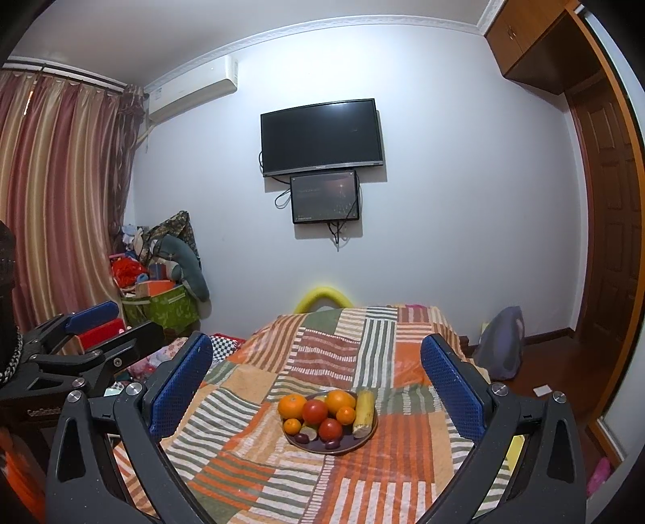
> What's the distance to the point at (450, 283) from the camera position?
around 141 cm
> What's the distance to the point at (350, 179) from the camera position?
around 135 cm
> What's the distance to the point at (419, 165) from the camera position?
around 132 cm
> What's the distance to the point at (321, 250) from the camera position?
around 154 cm
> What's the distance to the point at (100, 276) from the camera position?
around 128 cm
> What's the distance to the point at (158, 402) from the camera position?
around 7 cm
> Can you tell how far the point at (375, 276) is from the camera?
around 150 cm
